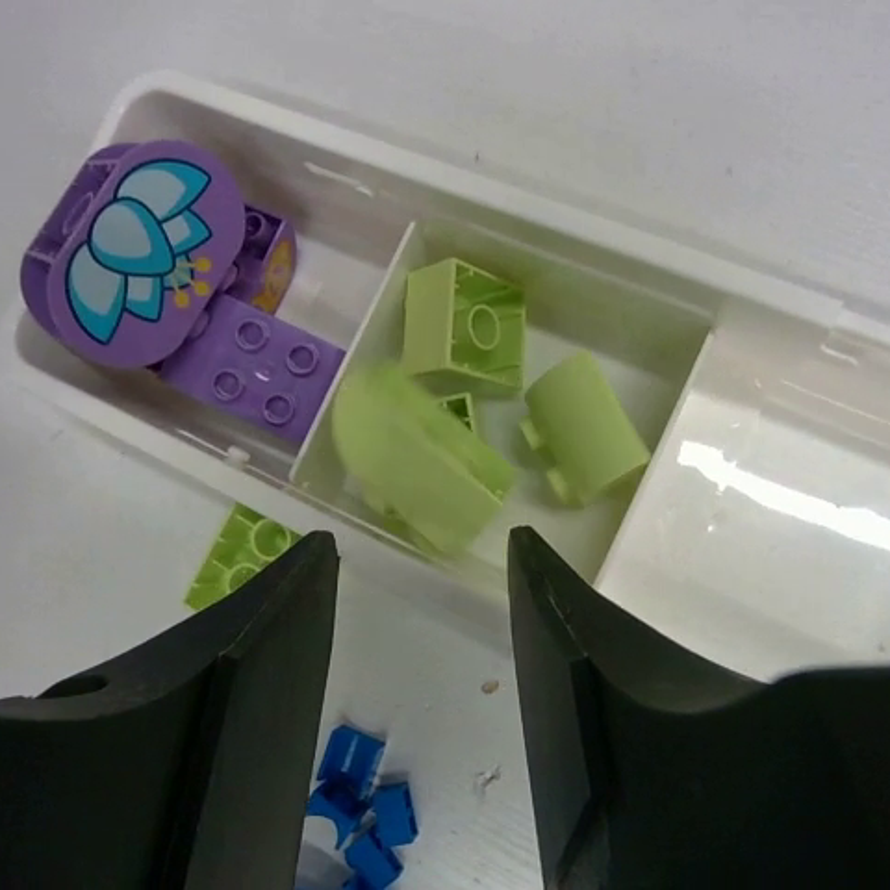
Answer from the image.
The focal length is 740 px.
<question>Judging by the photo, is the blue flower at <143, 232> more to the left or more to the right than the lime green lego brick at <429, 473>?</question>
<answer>Left.</answer>
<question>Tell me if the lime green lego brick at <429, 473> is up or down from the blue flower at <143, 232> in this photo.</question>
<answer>Down.</answer>
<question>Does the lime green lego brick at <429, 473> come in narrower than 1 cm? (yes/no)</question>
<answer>No.</answer>
